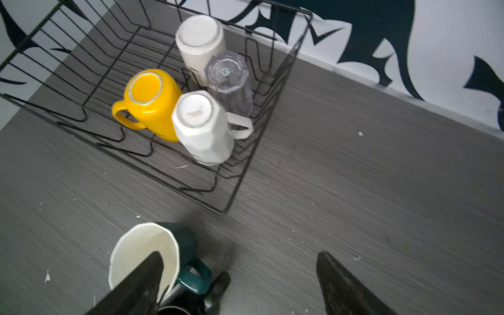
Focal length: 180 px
For a grab at the centre of this view, which way should the robot correct to get the glossy yellow mug near (153, 92), right or left?
=> Left
If the glossy yellow mug near (153, 92) were pushed directly toward the centre of the photo, which way would it move in the image, left or right?
=> Right
A gripper heading camera-right to come level with the white mug near (202, 120) halts here. Which error is this, stopped short or overshot?
=> Overshot
